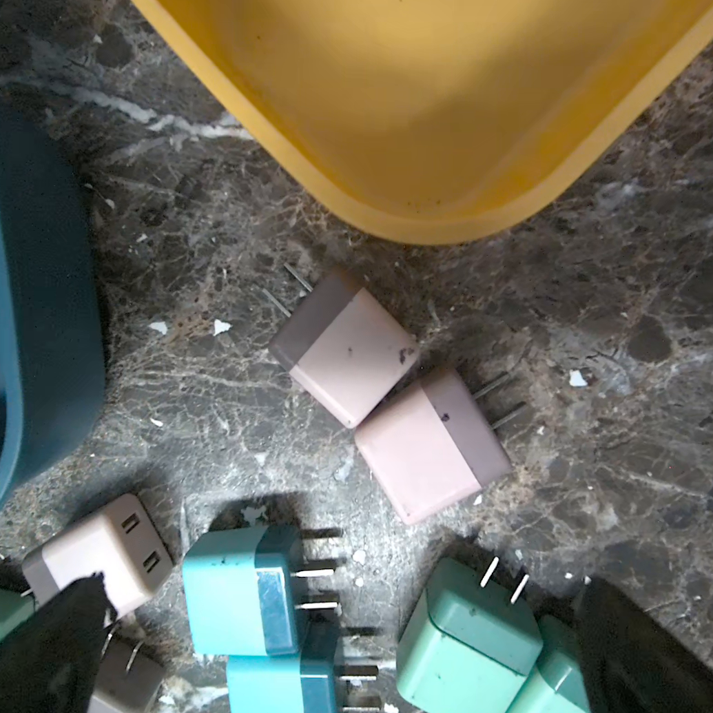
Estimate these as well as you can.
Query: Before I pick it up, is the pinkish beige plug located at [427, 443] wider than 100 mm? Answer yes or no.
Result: no
